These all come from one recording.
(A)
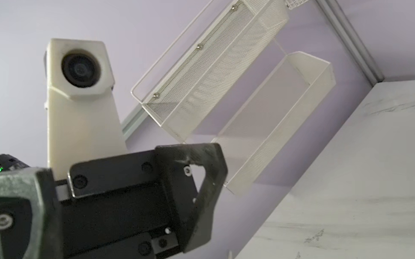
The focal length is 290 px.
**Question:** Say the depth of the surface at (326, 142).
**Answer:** Around 77.8 centimetres

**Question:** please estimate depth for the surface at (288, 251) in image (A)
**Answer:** Around 57.3 centimetres

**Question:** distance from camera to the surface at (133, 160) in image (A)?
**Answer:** Around 19.1 centimetres

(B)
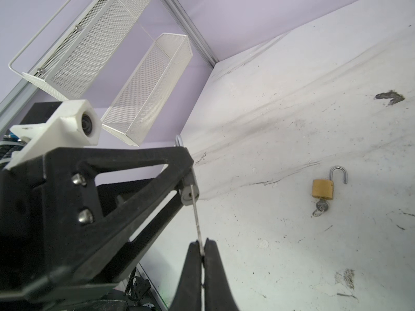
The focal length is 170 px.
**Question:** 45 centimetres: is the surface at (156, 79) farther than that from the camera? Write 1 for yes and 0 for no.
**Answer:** 1

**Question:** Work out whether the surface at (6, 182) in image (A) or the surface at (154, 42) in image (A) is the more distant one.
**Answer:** The surface at (154, 42) in image (A)

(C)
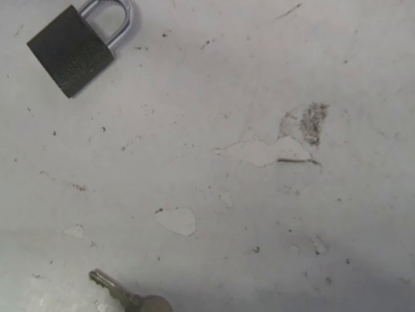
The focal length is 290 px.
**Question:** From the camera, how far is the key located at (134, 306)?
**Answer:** Around 11.5 centimetres

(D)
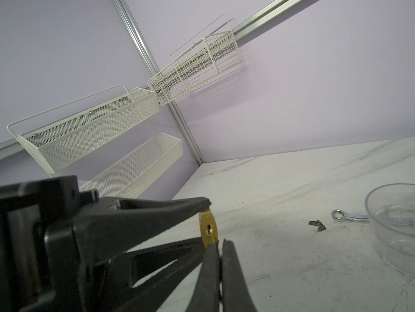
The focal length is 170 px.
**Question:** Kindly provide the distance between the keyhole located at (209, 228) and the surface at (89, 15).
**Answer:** Around 78.1 centimetres

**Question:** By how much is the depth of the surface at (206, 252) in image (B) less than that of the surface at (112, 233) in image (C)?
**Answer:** 3.8 centimetres

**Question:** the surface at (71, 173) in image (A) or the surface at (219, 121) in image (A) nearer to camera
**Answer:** The surface at (71, 173) in image (A)

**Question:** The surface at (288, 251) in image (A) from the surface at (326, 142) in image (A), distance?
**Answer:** Around 33.4 centimetres

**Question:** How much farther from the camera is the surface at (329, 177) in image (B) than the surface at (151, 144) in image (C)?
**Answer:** 13.5 centimetres

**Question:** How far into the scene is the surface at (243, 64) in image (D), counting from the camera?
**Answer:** Around 54.7 centimetres

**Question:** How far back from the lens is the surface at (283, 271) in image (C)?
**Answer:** Around 12.4 centimetres

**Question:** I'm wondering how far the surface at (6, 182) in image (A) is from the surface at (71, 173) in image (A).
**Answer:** Around 4.0 centimetres

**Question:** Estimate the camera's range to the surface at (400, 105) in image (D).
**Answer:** Around 38.8 centimetres

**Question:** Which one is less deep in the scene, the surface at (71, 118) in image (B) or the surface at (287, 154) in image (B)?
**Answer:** The surface at (71, 118) in image (B)

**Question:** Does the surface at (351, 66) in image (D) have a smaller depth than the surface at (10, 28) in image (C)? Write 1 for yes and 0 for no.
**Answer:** 0

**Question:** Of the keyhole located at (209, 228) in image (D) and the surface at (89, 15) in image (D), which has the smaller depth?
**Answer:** The keyhole located at (209, 228) in image (D)

